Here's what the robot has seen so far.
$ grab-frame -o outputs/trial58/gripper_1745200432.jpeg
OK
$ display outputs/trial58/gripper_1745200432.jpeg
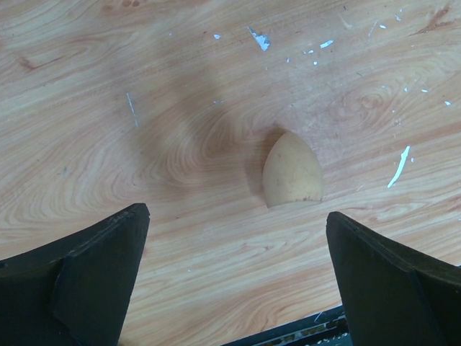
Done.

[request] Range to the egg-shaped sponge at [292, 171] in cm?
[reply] 18.8
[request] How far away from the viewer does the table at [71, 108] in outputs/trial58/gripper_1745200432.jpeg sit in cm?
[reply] 20.0
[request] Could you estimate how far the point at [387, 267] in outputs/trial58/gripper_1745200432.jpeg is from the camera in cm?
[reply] 8.5
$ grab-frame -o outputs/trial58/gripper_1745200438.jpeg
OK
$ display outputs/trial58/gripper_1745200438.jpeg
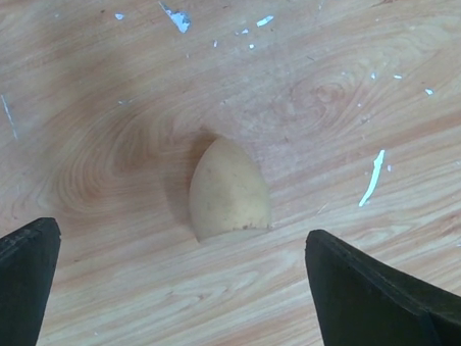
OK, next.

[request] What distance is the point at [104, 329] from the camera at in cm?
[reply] 24.2
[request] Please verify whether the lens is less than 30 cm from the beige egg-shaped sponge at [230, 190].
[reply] yes
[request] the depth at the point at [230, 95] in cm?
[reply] 22.4
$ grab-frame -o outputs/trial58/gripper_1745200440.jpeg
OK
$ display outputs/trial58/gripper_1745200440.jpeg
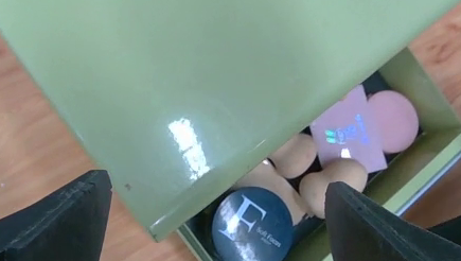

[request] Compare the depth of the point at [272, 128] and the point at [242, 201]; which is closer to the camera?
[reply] point at [272, 128]
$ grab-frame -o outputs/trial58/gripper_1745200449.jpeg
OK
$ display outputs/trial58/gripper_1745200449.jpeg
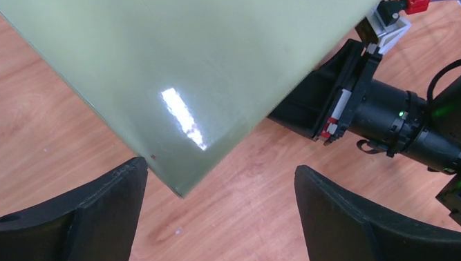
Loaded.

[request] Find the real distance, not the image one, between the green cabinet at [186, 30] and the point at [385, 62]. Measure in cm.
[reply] 35.5
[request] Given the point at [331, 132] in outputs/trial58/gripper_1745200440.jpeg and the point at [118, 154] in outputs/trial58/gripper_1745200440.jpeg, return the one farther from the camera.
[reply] point at [331, 132] in outputs/trial58/gripper_1745200440.jpeg
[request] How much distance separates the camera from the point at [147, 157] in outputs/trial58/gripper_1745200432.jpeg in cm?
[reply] 21.4
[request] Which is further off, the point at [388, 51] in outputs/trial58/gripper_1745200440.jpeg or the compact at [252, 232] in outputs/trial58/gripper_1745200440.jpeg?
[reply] compact at [252, 232] in outputs/trial58/gripper_1745200440.jpeg
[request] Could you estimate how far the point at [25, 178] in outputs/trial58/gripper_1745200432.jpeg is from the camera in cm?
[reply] 21.2
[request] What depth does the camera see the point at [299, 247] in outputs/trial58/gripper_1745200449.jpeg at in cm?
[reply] 35.8
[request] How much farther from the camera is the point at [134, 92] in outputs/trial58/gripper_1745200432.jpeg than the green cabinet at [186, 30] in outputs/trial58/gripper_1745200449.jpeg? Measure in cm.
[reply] 4.8
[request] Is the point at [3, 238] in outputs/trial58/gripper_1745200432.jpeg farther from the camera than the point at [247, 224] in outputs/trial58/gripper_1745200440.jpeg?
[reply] no
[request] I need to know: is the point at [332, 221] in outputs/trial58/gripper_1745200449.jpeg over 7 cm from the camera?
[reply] yes
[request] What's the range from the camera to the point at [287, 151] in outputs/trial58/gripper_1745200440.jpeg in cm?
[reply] 35.8
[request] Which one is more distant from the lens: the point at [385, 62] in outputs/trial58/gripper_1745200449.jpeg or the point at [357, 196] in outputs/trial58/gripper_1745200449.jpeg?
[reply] point at [385, 62] in outputs/trial58/gripper_1745200449.jpeg
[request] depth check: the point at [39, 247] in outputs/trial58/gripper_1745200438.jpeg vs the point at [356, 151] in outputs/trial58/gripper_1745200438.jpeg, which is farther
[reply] point at [356, 151] in outputs/trial58/gripper_1745200438.jpeg
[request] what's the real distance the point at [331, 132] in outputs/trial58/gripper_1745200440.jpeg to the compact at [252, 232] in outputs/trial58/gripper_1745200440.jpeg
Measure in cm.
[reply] 11.1
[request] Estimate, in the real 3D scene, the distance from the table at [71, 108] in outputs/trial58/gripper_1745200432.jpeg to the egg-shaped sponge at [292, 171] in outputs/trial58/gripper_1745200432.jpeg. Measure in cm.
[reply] 14.5
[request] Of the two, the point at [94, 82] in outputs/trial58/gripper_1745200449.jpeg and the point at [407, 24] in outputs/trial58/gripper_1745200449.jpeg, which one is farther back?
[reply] point at [407, 24] in outputs/trial58/gripper_1745200449.jpeg
